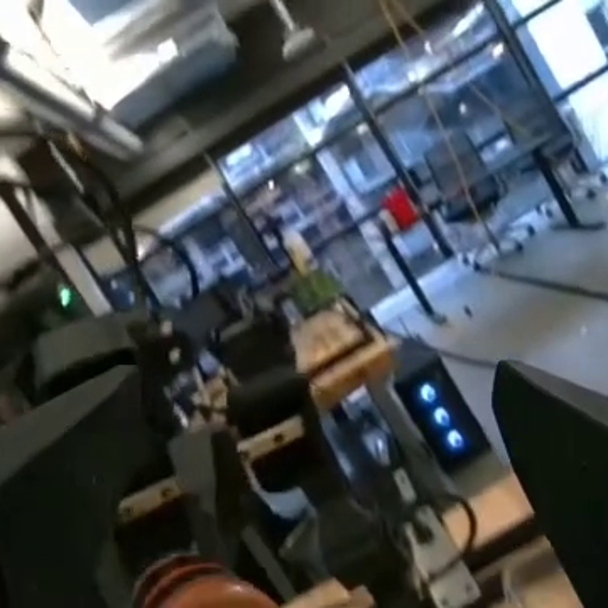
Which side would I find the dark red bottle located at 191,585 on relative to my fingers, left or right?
left
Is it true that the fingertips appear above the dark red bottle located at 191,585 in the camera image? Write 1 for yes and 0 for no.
1
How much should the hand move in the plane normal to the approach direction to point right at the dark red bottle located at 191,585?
4.1 cm to the left, then 10.9 cm down
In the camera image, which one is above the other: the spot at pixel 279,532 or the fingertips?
the fingertips
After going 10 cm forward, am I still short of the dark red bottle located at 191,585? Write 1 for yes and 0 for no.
0
